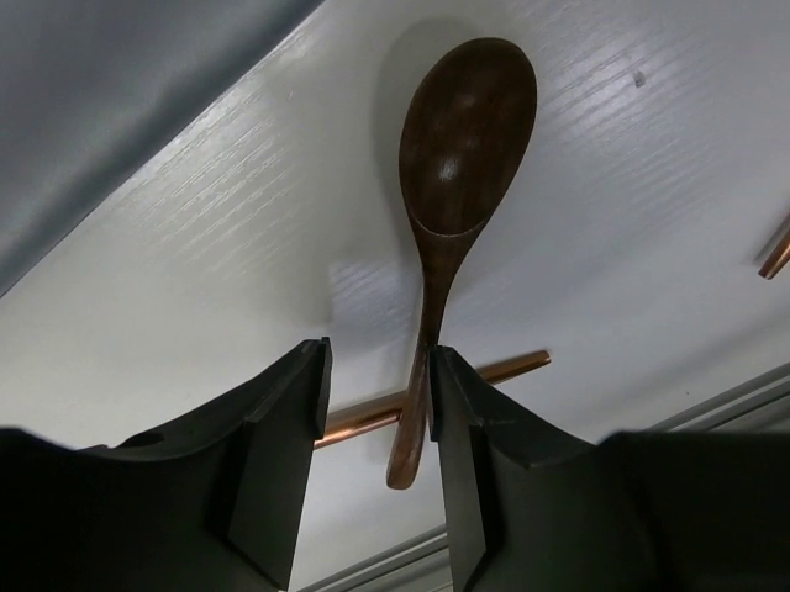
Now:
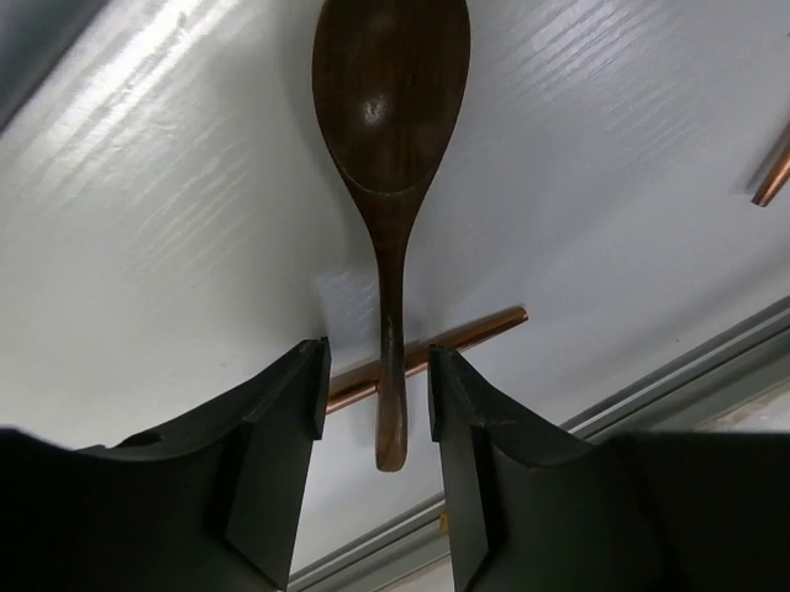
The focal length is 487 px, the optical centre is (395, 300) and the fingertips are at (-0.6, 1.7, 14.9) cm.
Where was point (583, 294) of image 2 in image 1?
[600, 341]
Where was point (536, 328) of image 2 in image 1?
[555, 371]
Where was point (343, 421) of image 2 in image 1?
[366, 444]
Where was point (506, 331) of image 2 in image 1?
[529, 371]
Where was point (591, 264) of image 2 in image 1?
[610, 315]
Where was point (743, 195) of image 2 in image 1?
[751, 267]
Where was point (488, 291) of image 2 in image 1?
[516, 333]
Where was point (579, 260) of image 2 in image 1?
[599, 311]
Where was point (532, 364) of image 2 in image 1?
[549, 403]
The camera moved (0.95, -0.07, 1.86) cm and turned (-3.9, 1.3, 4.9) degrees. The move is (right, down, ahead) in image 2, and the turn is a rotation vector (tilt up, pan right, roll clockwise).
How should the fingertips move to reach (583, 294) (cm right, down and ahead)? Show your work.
In image 1: (600, 341)
Lens distortion: small
Without the rotation = (600, 341) rotated by (3.9, -1.3, -4.9) degrees = (588, 291)
Disparity in x = 588 - 583 = 5 px, too small to triangulate
Depth ≈ 15.6 cm
Right of the camera = (x - centre x) · depth / focal length = (583 - 395) · 15.6 / 487 = 6.0 cm
Down from the camera = (y - centre y) · depth / focal length = (294 - 300) · 15.6 / 487 = -0.2 cm
Offset = (right, down, depth) - fingertips = (6.0, -0.2, 15.6) - (-0.6, 1.7, 14.9) = (6.6, -1.9, 0.7) cm
Is that point where the fingertips would close? no
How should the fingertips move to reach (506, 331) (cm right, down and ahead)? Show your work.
In image 1: (529, 371)
Lens distortion: small
Without the rotation = (529, 371) rotated by (3.9, -1.3, -4.9) degrees = (520, 326)
Disparity in x = 520 - 506 = 14 px
Pixels from centre = 520 - 395 = 125 px
Depth = (focal length · move right - pixels from centre · move ahead) / disparity = (487 · 0.95 - 125 · 1.86) / 14 = (462.65 - 232.5) / 14 = 230.15 / 14 = 16.4 cm
Right of the camera = (x - centre x) · depth / focal length = (506 - 395) · 16.4 / 487 = 3.7 cm
Down from the camera = (y - centre y) · depth / focal length = (331 - 300) · 16.4 / 487 = 1.0 cm
Offset = (right, down, depth) - fingertips = (3.7, 1.0, 16.4) - (-0.6, 1.7, 14.9) = (4.3, -0.7, 1.5) cm
Is that point where the fingertips would close? no
